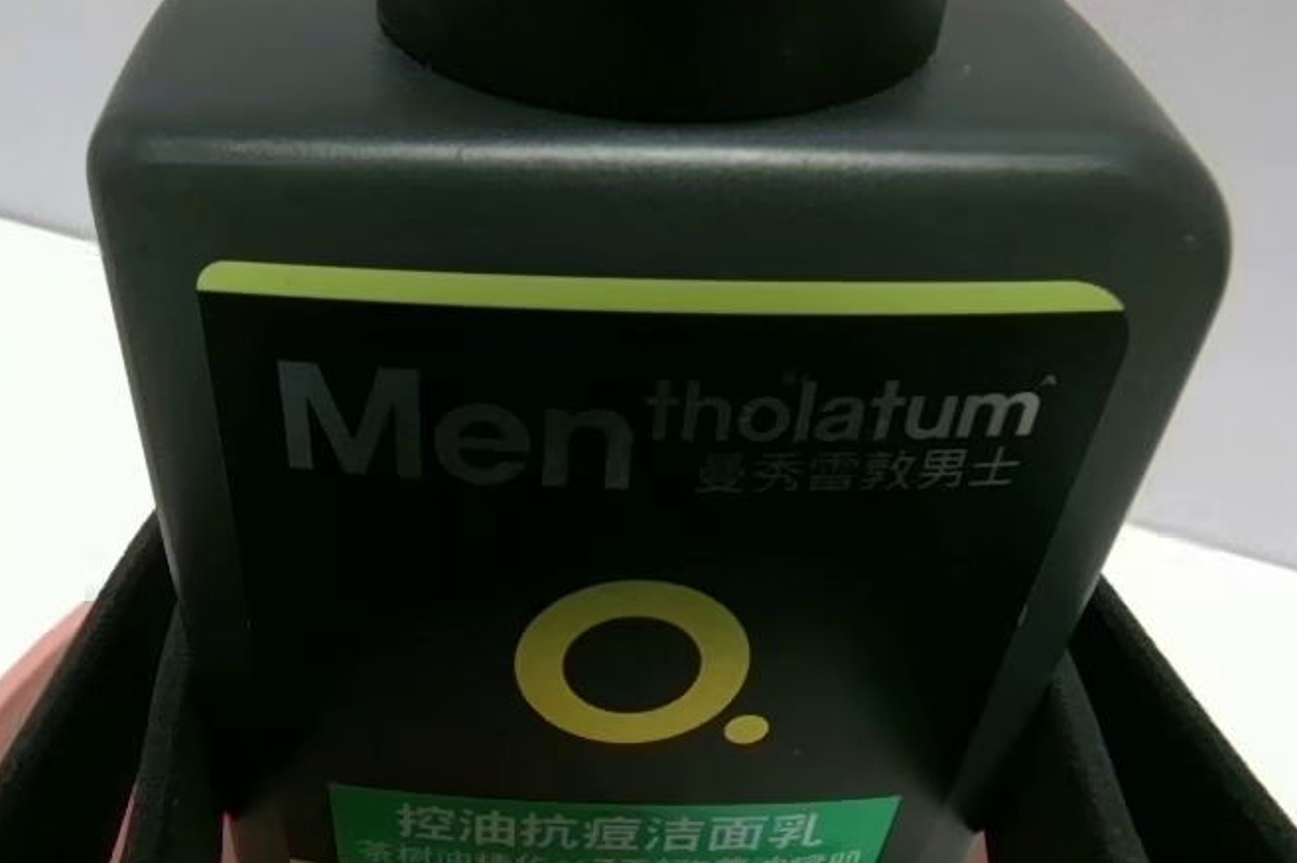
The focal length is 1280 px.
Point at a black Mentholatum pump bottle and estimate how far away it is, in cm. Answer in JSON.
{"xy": [661, 221], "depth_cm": 6.6}
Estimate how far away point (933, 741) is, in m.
0.092
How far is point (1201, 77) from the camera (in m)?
0.206
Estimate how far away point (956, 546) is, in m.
0.079
